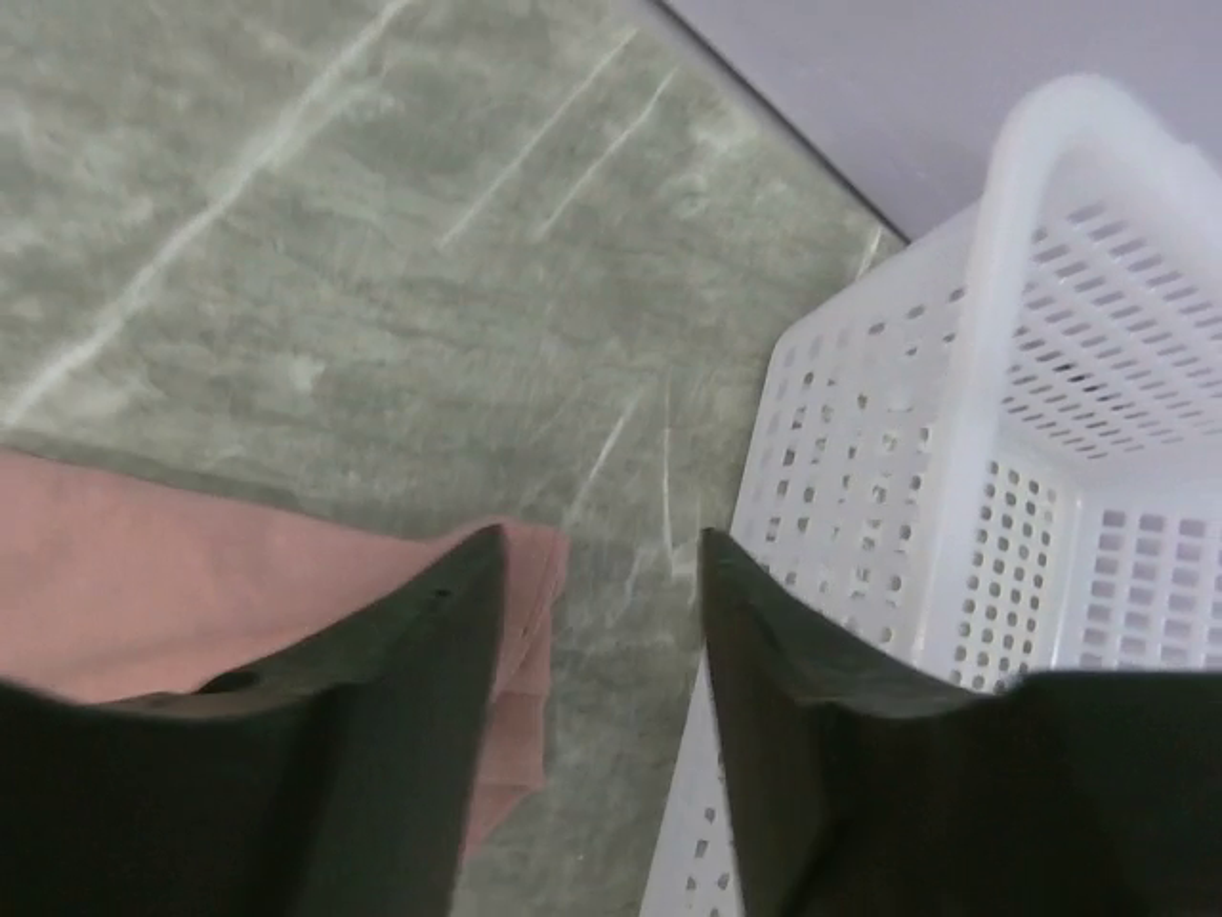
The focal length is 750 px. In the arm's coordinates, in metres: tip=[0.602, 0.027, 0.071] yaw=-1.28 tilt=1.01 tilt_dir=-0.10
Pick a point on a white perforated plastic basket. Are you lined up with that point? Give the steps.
White perforated plastic basket: at (982, 478)
Where the gripper would land if lowered vertically: (494, 529)
Error right in the picture ≈ 0.047 m
Error up in the picture ≈ 0.014 m
Picture right, in the arm's axes = (cos(yaw), sin(yaw)) = (cos(-1.28), sin(-1.28)) = (0.287, -0.958)
Picture up, in the arm's axes = (-sin(yaw), cos(yaw)) = (0.958, 0.287)
Move = error right * picture right + error up * picture up = 0.047 * (0.287, -0.958) + 0.014 * (0.958, 0.287) = (0.027, -0.041) m
New position = tip + move = (0.602, 0.027) + (0.027, -0.041) = (0.629, -0.014) m
Distance to move = sqrt(0.027^2 + (-0.041)^2) = 0.049 m
Lined up (within 0.02 m)? 0.049 >= 0.02, so no
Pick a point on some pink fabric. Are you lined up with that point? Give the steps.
Pink fabric: at (142, 587)
Where the gripper would land if lowered vertically: (494, 529)
Error right in the picture ≈ -0.079 m
Error up in the picture ≈ -0.010 m
Picture right, in the arm's axes = (cos(yaw), sin(yaw)) = (cos(-1.28), sin(-1.28)) = (0.287, -0.958)
Picture up, in the arm's axes = (-sin(yaw), cos(yaw)) = (0.958, 0.287)
Move = error right * picture right + error up * picture up = -0.079 * (0.287, -0.958) + (-0.010) * (0.958, 0.287) = (-0.032, 0.073) m
New position = tip + move = (0.602, 0.027) + (-0.032, 0.073) = (0.570, 0.100) m
Distance to move = sqrt((-0.032)^2 + 0.073^2) = 0.080 m
Lined up (within 0.02 m)? 0.080 >= 0.02, so no
